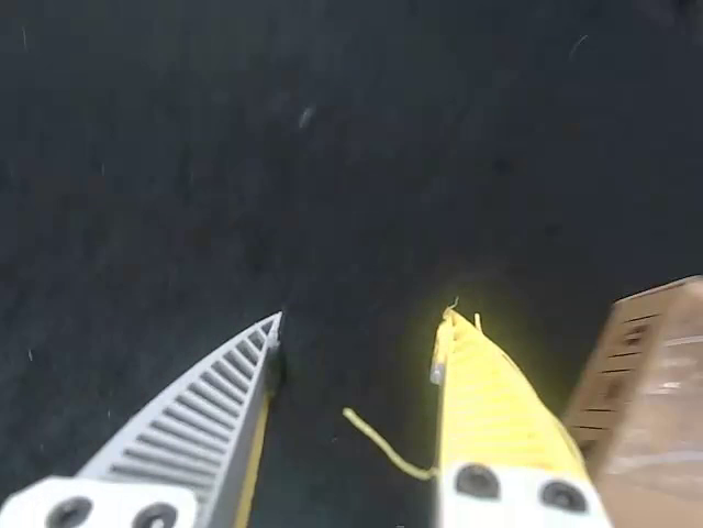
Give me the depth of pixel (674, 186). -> 30.1 cm.
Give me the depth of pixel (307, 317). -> 25.3 cm.
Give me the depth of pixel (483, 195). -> 28.3 cm.
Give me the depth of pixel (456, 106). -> 30.0 cm.
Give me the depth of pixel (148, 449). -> 8.4 cm.
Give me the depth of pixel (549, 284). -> 27.3 cm.
